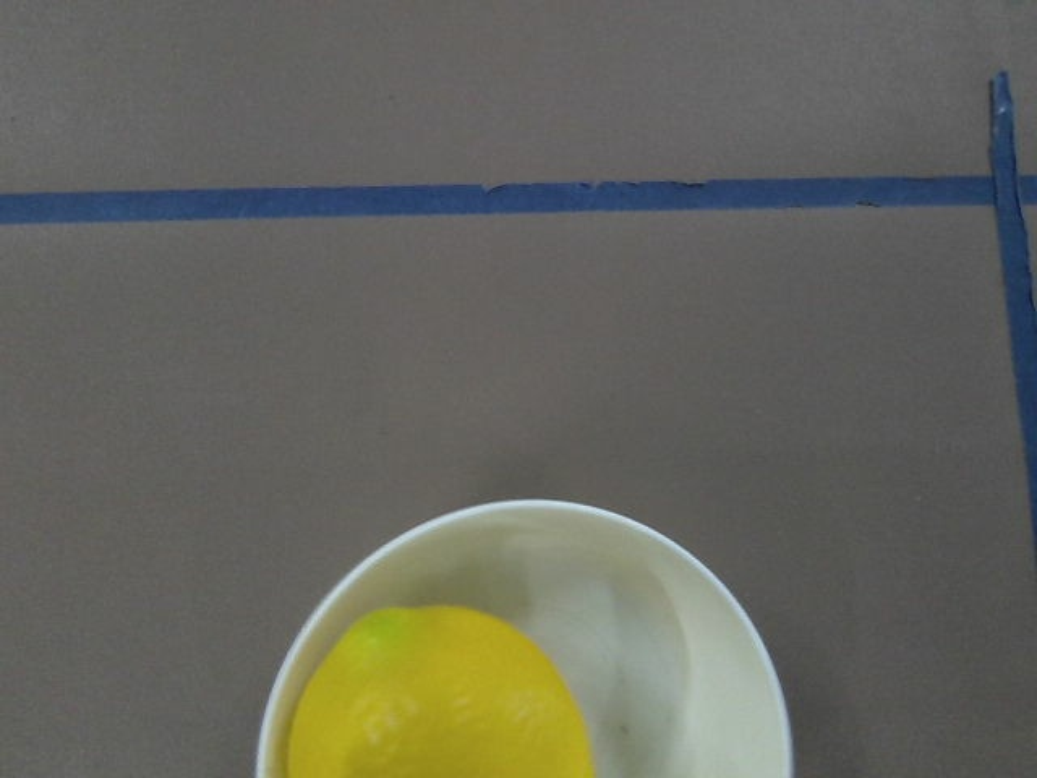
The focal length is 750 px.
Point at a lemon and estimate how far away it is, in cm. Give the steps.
Location: (438, 689)
Edge pixels: (303, 692), (567, 692)
Size in pixels = 567 - 303 = 264 px
Real size ~ 6.3 cm
Distance = focal length * real size / size in pixels = 750 * 6.3 / 264 = 17.9 cm
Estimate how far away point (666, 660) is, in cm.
20.7
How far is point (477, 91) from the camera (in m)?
0.24
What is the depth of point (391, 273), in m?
0.23
